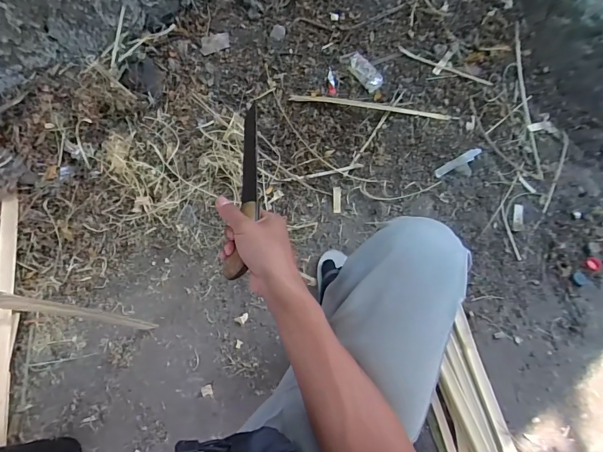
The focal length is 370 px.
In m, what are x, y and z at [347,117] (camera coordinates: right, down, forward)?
(0.124, -0.296, 1.014)

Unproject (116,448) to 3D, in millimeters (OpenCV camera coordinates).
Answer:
(-373, 449, 709)

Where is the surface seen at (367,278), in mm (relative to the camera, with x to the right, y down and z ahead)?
(71, 57, 398)

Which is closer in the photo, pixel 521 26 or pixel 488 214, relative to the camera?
pixel 488 214

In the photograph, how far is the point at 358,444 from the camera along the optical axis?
339mm

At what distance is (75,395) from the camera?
2.421ft

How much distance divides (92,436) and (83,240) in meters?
0.415

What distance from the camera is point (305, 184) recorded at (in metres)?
0.959

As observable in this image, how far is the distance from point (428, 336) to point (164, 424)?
606 millimetres

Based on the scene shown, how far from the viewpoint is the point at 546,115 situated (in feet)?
3.704

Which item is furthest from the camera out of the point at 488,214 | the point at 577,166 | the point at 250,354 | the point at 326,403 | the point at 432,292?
the point at 577,166

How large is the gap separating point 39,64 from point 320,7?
0.752m

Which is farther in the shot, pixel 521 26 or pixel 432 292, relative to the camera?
pixel 521 26

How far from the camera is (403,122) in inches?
40.58

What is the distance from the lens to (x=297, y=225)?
3.004 ft

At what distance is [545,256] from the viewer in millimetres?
938

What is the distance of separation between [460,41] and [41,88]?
115.7 centimetres

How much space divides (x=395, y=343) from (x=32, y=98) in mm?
963

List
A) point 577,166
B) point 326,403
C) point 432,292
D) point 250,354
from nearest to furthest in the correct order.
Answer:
point 326,403, point 432,292, point 250,354, point 577,166

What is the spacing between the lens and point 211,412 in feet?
2.423

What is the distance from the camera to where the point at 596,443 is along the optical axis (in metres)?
0.781

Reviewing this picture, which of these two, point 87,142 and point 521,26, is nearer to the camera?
point 87,142

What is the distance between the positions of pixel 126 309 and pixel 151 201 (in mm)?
257
